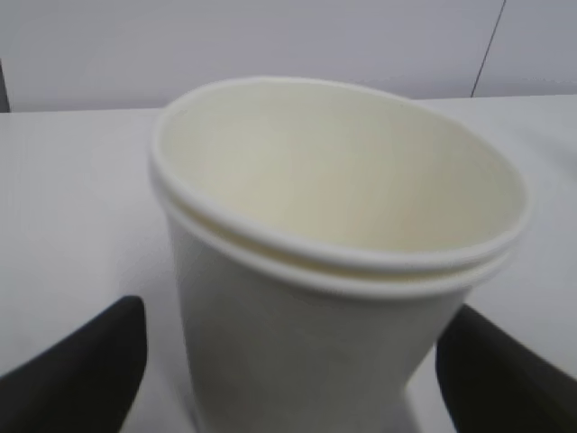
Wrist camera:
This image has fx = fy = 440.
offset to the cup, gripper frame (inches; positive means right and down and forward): [+0, -1, +1]
